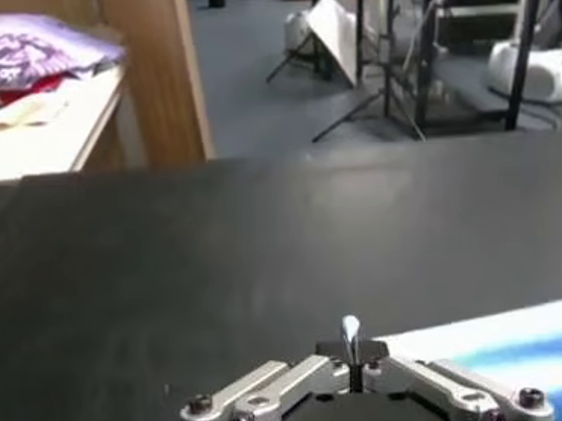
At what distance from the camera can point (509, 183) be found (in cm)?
45.9

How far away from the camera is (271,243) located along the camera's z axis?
41.1cm

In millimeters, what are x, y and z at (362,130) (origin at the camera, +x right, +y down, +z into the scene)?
(419, -401, 2511)

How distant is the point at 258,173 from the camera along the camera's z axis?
0.513m

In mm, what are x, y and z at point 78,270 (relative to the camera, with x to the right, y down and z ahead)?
(-156, 47, 403)

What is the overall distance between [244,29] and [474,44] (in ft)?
6.757

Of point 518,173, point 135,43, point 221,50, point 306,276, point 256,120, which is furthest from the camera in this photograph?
point 221,50

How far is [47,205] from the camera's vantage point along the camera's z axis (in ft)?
1.613

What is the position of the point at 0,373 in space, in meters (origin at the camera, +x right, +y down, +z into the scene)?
(-0.171, 0.100, 0.319)

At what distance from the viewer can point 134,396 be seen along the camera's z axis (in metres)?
0.295

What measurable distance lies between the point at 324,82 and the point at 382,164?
285.7 cm

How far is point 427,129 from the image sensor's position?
243.3cm

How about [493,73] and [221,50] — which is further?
[221,50]

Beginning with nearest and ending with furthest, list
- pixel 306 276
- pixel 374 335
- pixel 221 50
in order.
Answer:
1. pixel 374 335
2. pixel 306 276
3. pixel 221 50

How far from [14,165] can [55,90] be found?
0.599 feet

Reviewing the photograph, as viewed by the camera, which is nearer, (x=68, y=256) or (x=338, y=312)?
(x=338, y=312)

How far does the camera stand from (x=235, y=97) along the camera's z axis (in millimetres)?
3118

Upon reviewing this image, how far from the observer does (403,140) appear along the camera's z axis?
238.1 centimetres

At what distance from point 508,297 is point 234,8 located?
220.38 inches

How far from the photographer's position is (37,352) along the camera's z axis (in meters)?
0.332

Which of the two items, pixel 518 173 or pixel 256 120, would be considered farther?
pixel 256 120

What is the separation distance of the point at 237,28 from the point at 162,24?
3987 mm

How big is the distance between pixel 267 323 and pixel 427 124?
2.290 metres
